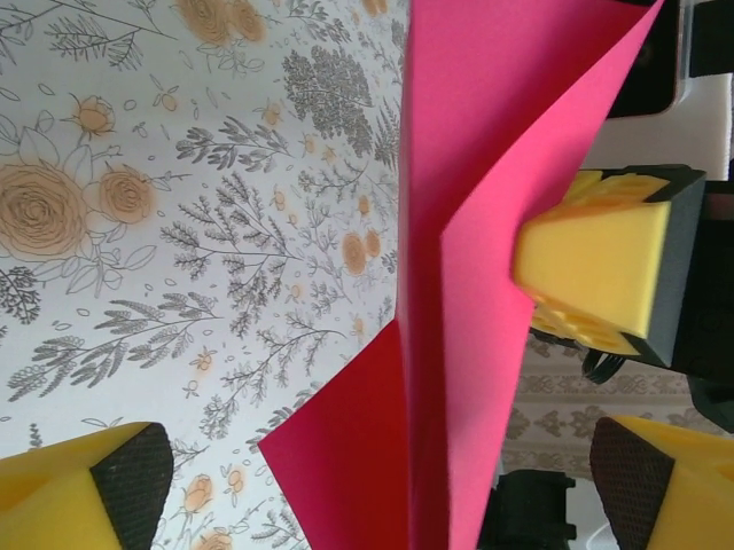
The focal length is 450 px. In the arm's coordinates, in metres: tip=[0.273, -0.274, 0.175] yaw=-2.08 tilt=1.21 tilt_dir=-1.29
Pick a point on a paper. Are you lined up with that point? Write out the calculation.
Paper: pixel (482, 159)
Where the gripper would land if lowered vertically: (8, 426)
Offset right in the picture ~ -0.004 m
Offset up in the picture ~ 0.056 m
Picture right, in the arm's axes = (cos(yaw), sin(yaw)) = (cos(-2.08), sin(-2.08)) = (-0.487, -0.873)
Picture up, in the arm's axes = (-sin(yaw), cos(yaw)) = (0.873, -0.487)
Move = offset right * picture right + offset up * picture up = -0.004 * (-0.487, -0.873) + 0.056 * (0.873, -0.487) = (0.051, -0.024) m
Goal = tip + move = (0.273, -0.274) + (0.051, -0.024) = (0.324, -0.298) m
Distance to move = sqrt(0.051**2 + (-0.024)**2) = 0.056 m
Lined up (within 0.02 m)? 0.056 >= 0.02, so no
